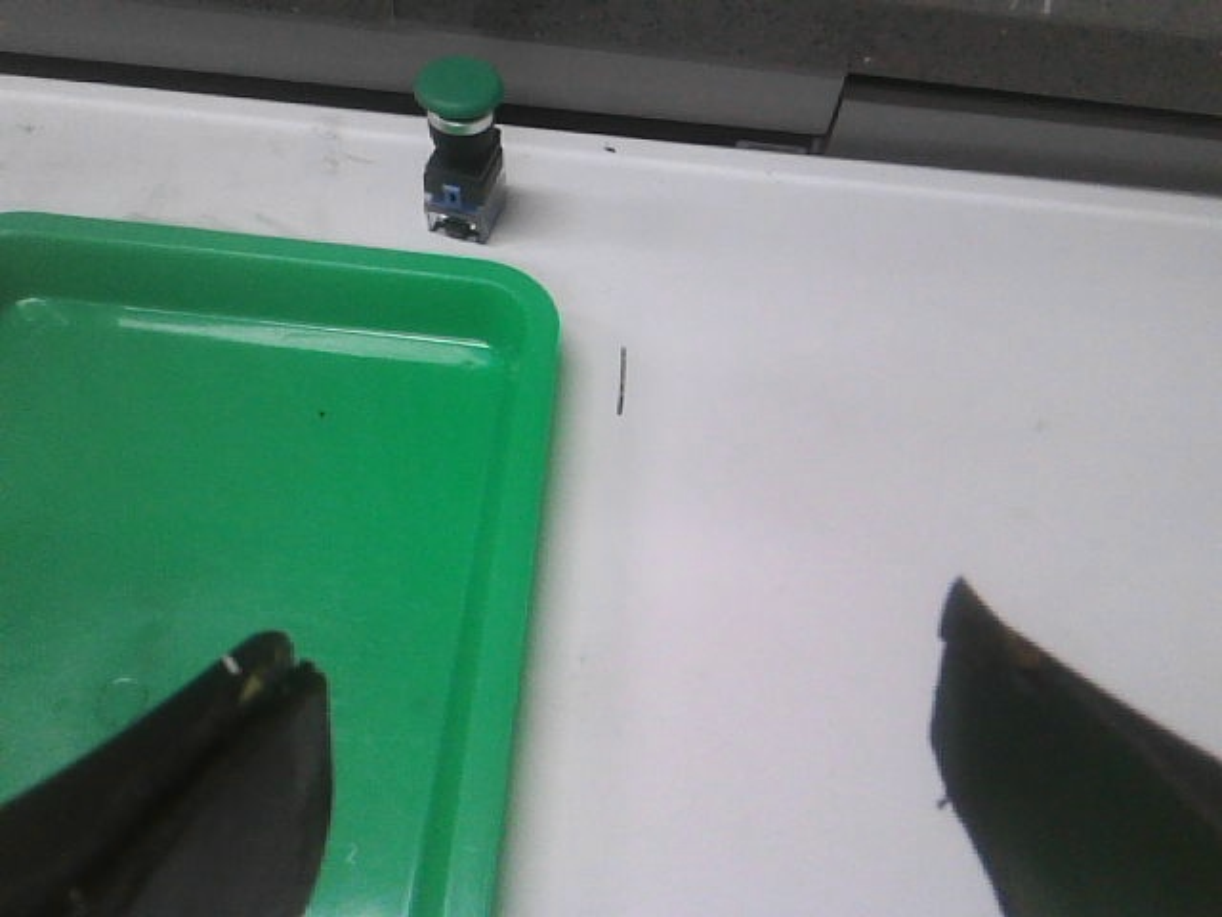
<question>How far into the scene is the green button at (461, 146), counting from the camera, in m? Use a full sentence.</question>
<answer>The green button at (461, 146) has a depth from the camera of 0.417 m.</answer>
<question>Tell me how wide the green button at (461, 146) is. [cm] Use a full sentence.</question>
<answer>In reality, the green button at (461, 146) is 3.3 cm wide.</answer>
